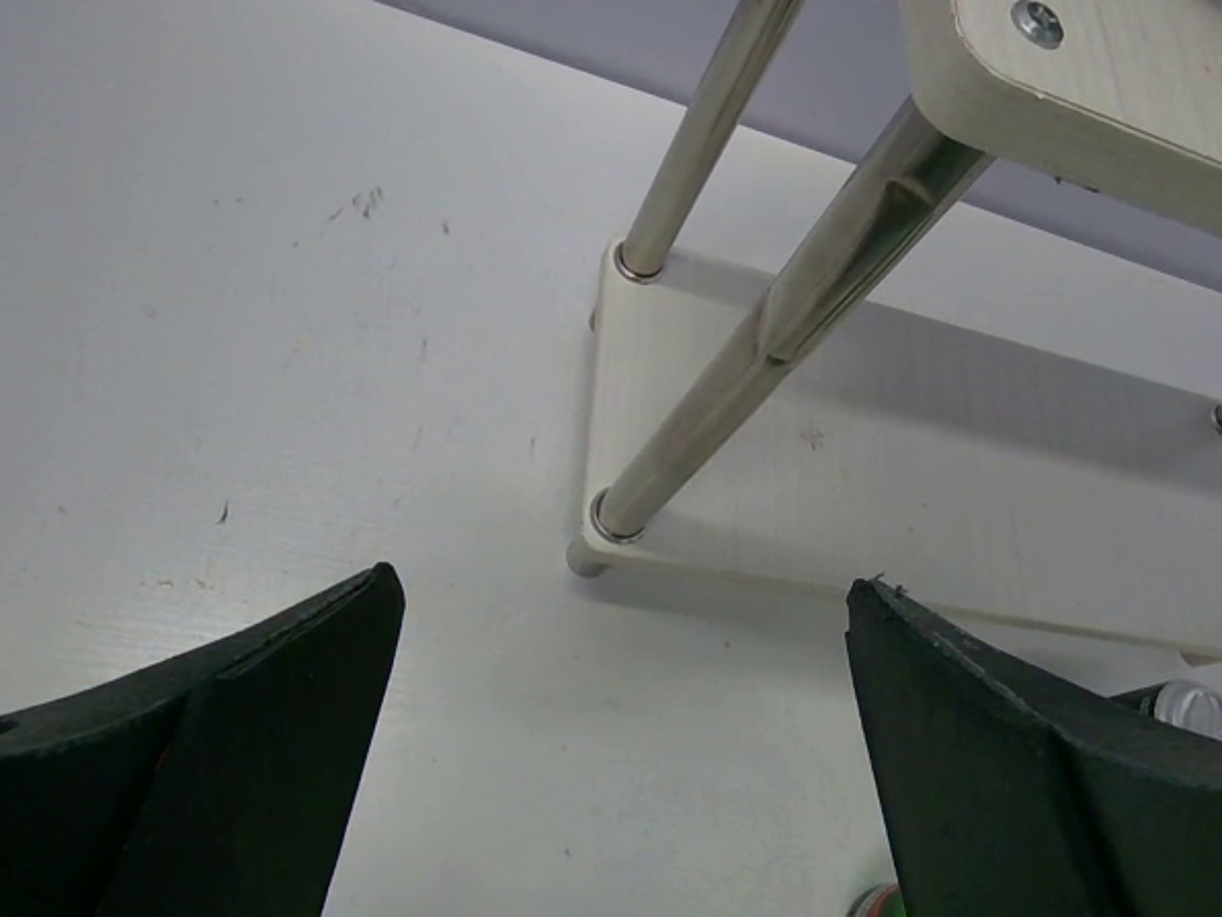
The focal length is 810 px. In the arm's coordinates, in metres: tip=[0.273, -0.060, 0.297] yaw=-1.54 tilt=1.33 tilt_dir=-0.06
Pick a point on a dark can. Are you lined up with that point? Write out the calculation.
Dark can: at (1186, 706)
Spot straight below the gripper: (443, 759)
Gap right in the image: about 0.321 m
Gap up in the image: about 0.025 m
Image right, in the arm's axes = (cos(yaw), sin(yaw)) = (cos(-1.54), sin(-1.54)) = (0.031, -1.000)
Image up, in the arm's axes = (-sin(yaw), cos(yaw)) = (1.000, 0.031)
Move = gap right * image right + gap up * image up = 0.321 * (0.031, -1.000) + 0.025 * (1.000, 0.031) = (0.035, -0.320) m
Target = tip + move = (0.273, -0.060) + (0.035, -0.320) = (0.308, -0.380) m
Distance to move = sqrt(0.035^2 + (-0.320)^2) = 0.322 m
Lined up (within 0.02 m)? 0.322 >= 0.02, so no
